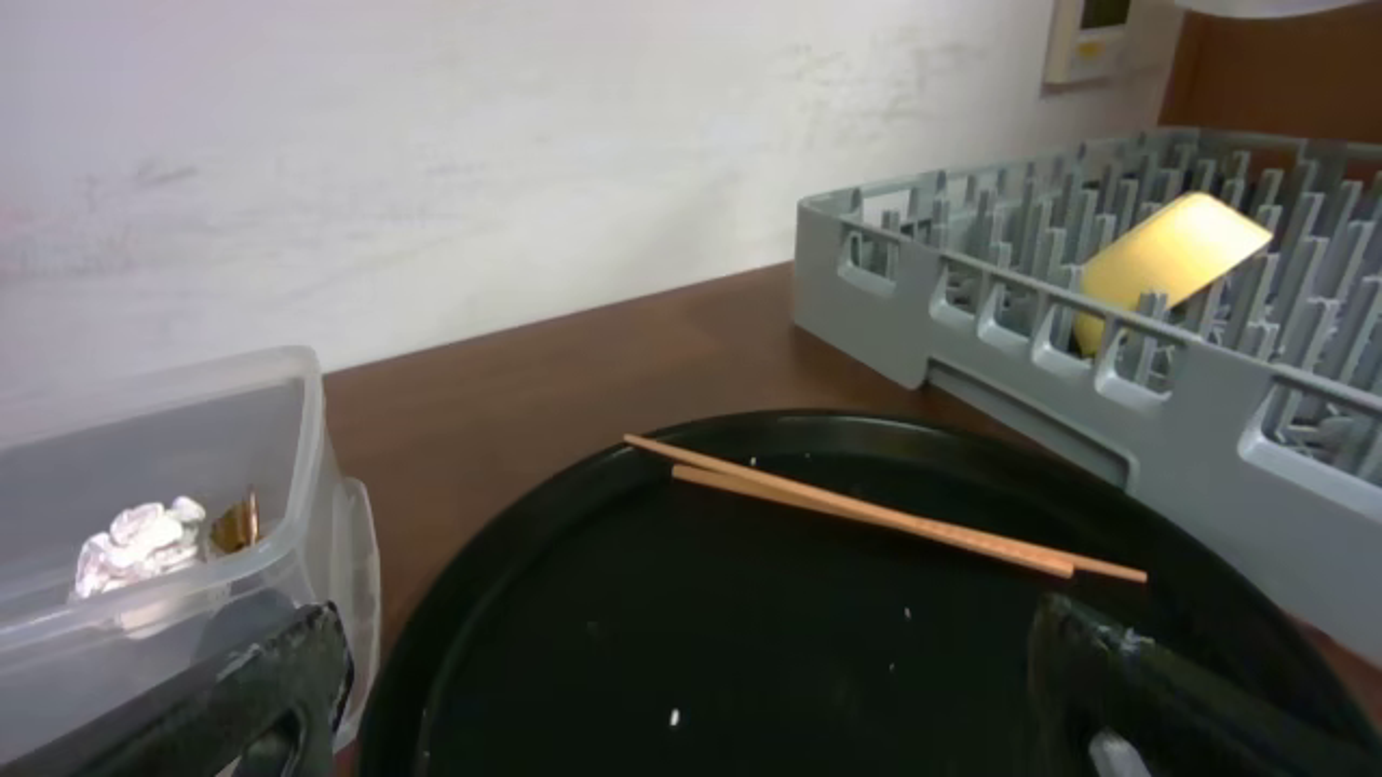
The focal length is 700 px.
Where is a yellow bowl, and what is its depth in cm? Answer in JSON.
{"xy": [1169, 255], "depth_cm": 40.0}
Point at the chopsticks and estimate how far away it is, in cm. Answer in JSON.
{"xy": [888, 508], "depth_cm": 37.8}
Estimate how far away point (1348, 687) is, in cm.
27.6
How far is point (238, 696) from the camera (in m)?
0.073
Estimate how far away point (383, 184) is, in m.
0.537
